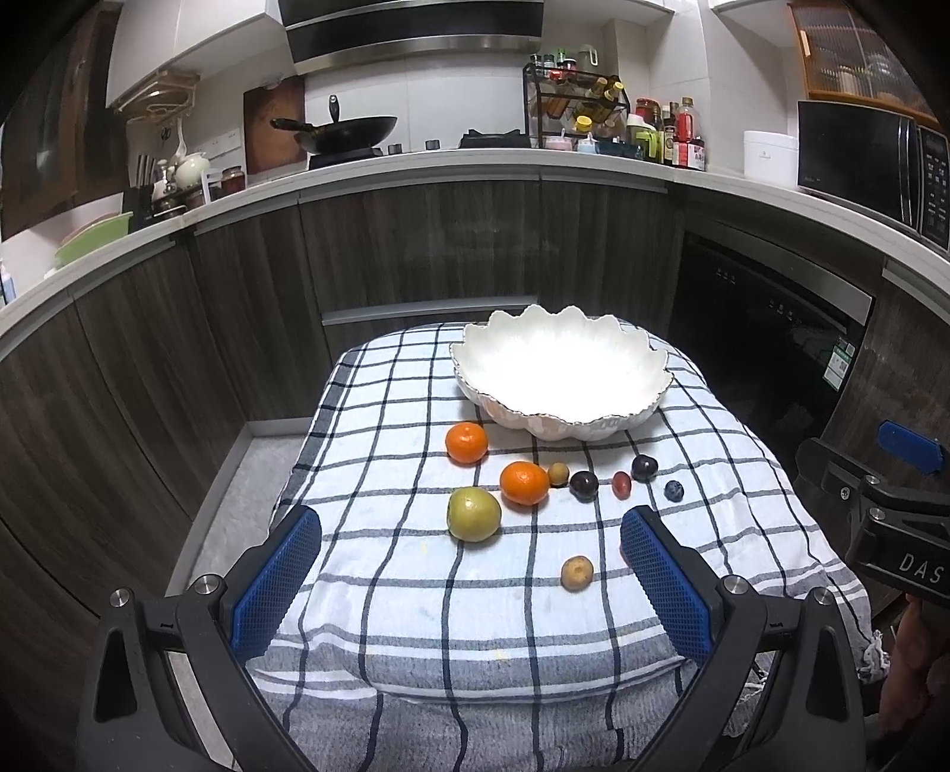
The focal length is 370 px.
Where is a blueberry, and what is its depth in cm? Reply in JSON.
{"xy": [674, 492], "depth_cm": 31.4}
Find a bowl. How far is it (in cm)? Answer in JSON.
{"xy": [556, 376], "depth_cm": 50.5}
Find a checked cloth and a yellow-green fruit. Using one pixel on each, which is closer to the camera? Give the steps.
Checked cloth: at (417, 649), depth ≈ 22.2 cm
Yellow-green fruit: at (473, 515), depth ≈ 28.2 cm
Depths: 22.2 < 28.2
Closer to the camera: checked cloth
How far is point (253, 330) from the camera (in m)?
0.91
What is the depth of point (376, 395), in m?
0.49
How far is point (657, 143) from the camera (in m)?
0.80
